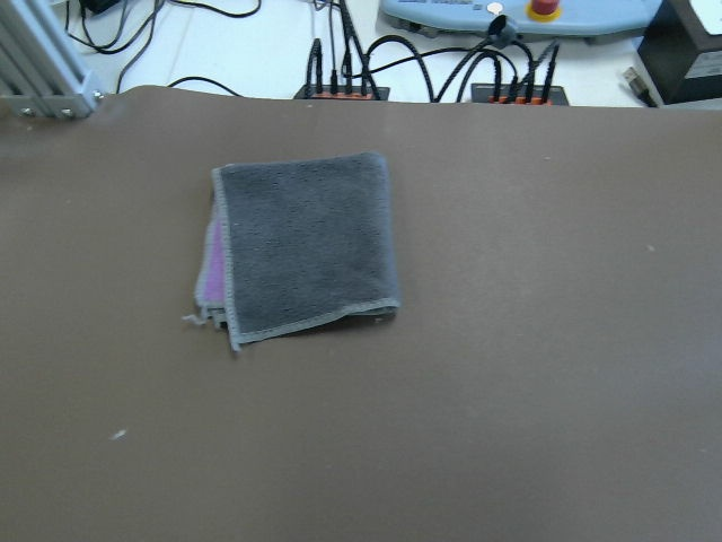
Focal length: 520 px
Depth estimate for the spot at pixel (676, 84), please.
512 millimeters
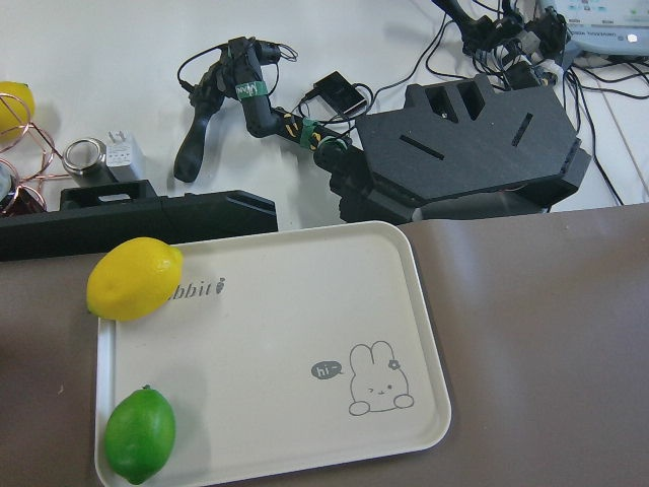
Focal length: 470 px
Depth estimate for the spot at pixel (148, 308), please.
427 millimeters
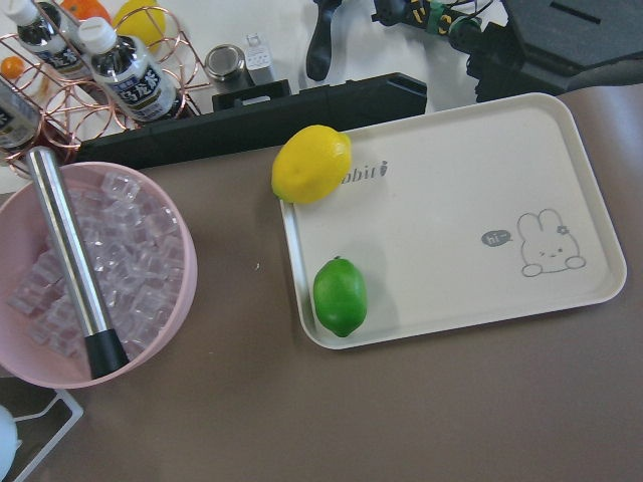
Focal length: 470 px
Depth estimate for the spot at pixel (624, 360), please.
420 millimeters
